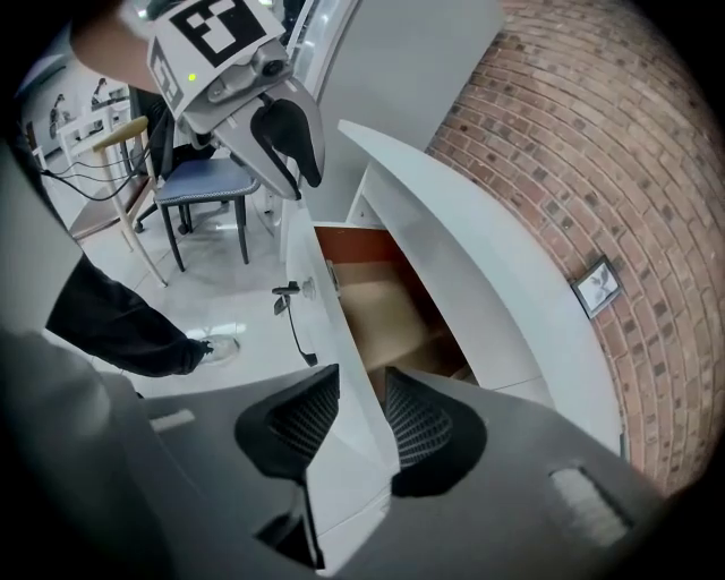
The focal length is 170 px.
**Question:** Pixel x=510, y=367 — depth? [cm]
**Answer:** 9.9 centimetres

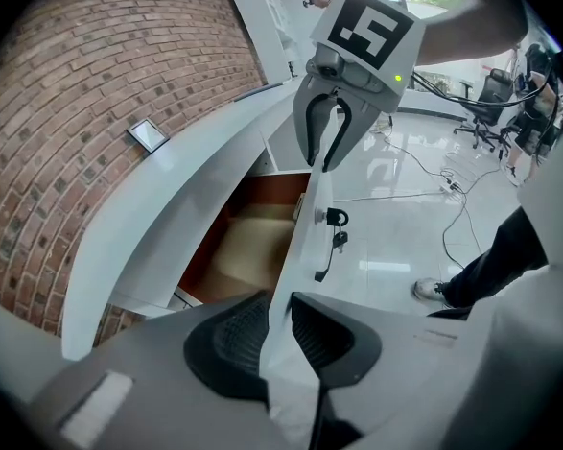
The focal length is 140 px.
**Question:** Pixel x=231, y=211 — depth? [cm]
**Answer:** 41.8 centimetres

